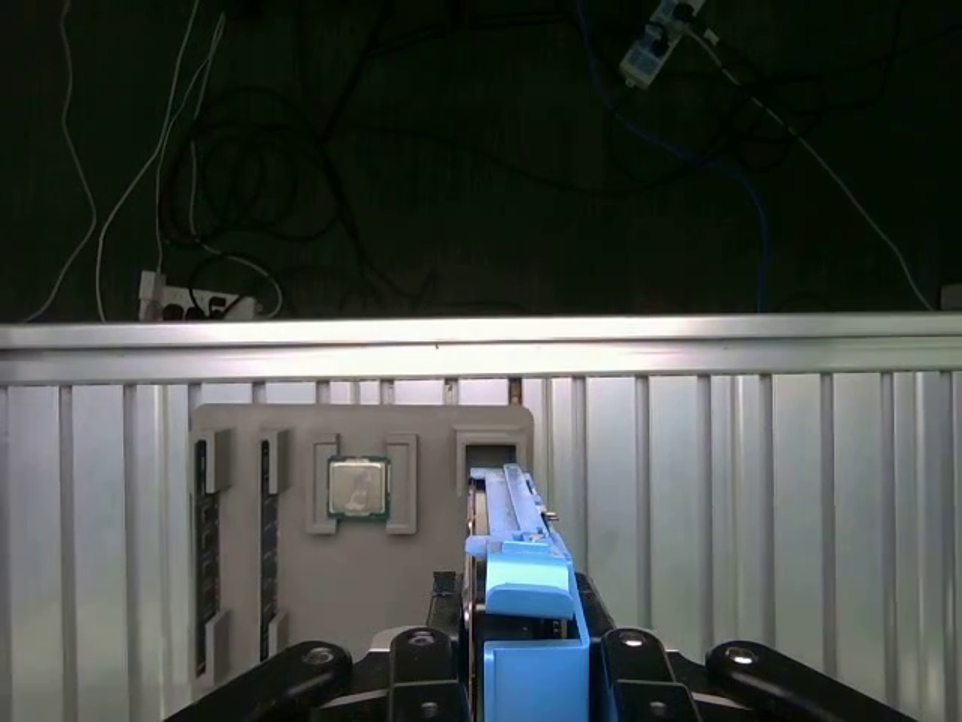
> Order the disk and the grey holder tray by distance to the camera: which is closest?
The disk.
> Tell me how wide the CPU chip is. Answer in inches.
Approximately 1.4 inches.
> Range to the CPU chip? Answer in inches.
Approximately 13.7 inches.
